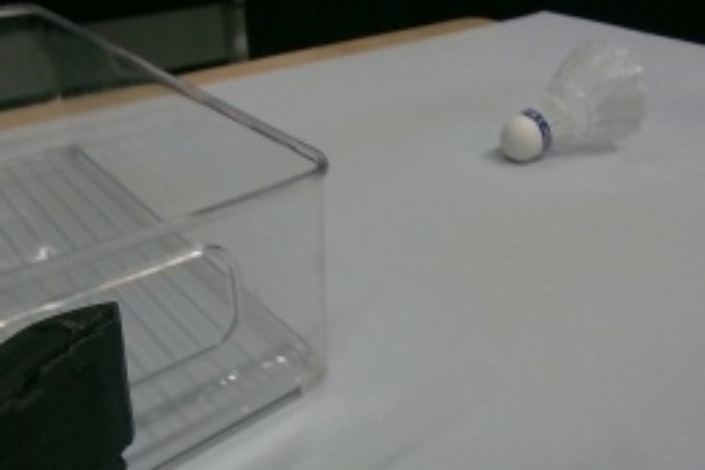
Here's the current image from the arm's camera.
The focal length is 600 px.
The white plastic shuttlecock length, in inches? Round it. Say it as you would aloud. Three inches.
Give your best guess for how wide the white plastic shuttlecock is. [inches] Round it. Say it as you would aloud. Two inches.
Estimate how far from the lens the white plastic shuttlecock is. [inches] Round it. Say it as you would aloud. Thirteen inches.
